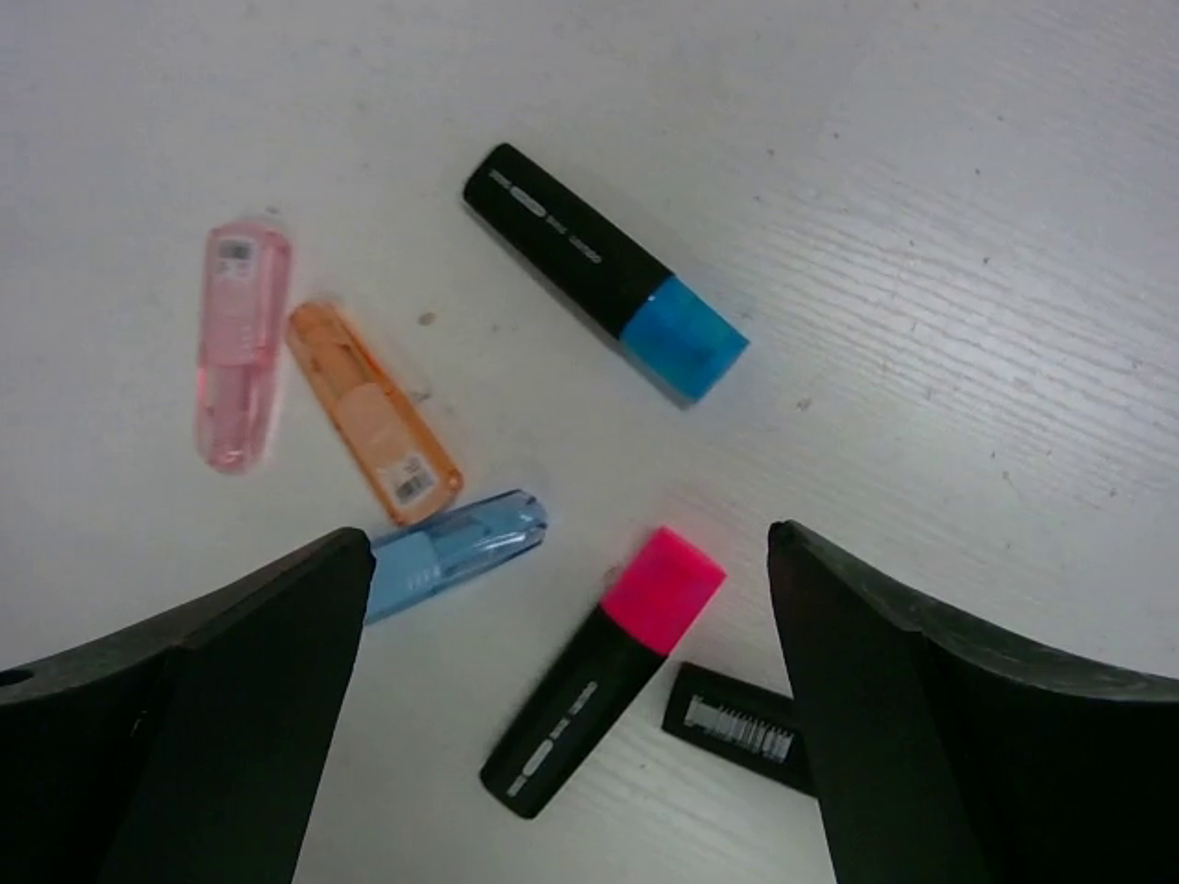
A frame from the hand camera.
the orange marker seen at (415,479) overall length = 8.6 centimeters
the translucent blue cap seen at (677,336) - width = 3.2 centimeters
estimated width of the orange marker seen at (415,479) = 2.4 centimeters
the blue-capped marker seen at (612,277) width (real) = 2.6 centimeters
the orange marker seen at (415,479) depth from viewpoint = 23.7 centimeters
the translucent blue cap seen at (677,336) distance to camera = 22.3 centimeters
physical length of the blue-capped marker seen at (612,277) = 10.4 centimeters
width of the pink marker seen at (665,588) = 2.6 centimeters
